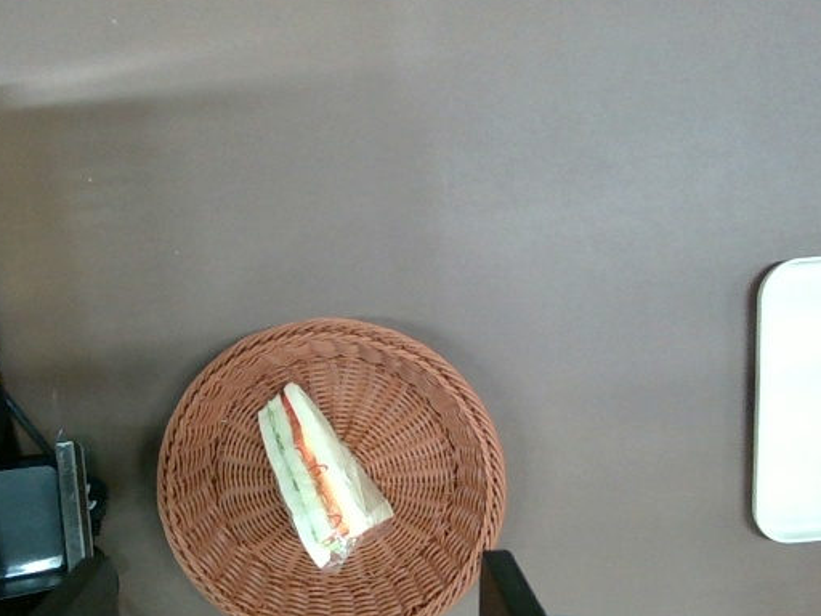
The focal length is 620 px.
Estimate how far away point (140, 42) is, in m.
0.513
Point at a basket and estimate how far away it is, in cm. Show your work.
Pixel: (401, 408)
Opposite edges: (159, 484), (504, 484)
Size in pixels = 504 - 159 = 345 px
True size: about 28.9 cm
Depth = focal length * true size / size in pixels = 620 * 28.9 / 345 = 51.9 cm
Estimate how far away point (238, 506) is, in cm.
56.9
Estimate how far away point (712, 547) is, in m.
0.590
